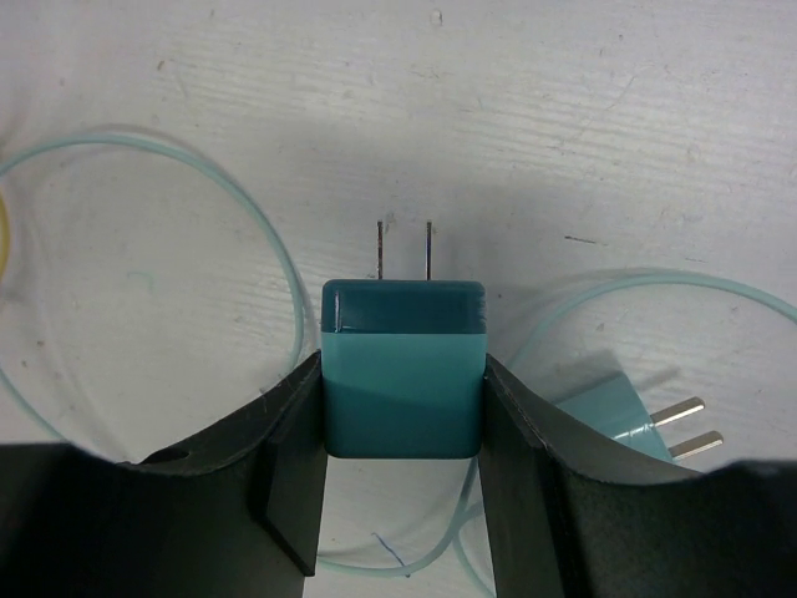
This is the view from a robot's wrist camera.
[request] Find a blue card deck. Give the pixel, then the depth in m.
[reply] I don't see a blue card deck.
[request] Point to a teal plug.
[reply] (401,366)
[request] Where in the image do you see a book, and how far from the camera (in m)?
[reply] I can't tell, because I don't see any book.
